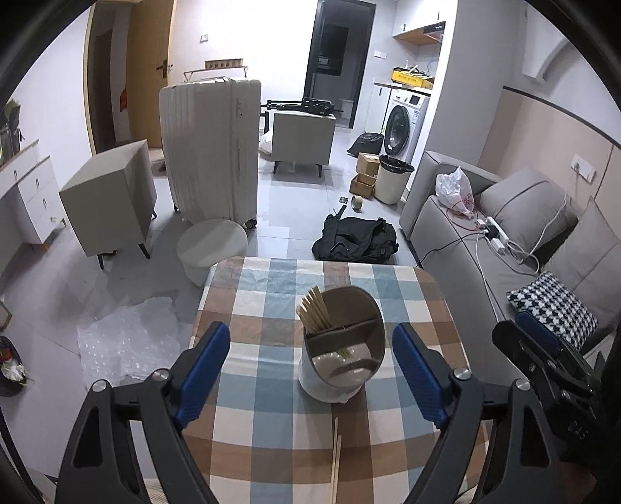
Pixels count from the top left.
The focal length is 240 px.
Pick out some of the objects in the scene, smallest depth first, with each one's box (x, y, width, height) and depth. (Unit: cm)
1. white plastic bag: [78, 297, 103, 91]; 64.7 cm
2. gray sofa: [400, 152, 173, 233]; 67.7 cm
3. white suitcase: [160, 78, 101, 149]; 68.8 cm
4. white round stool: [177, 219, 71, 68]; 81.8 cm
5. white plastic bag: [435, 167, 40, 51]; 87.1 cm
6. black backpack: [312, 205, 86, 59]; 110.8 cm
7. white trash can: [375, 155, 39, 50]; 138.4 cm
8. cardboard box: [391, 70, 43, 19]; 144.5 cm
9. white washing machine: [382, 90, 47, 73]; 146.4 cm
10. cardboard box: [350, 173, 26, 25]; 153.5 cm
11. cardboard box: [356, 153, 24, 24]; 168.2 cm
12. white plastic bag: [259, 130, 14, 28]; 188.3 cm

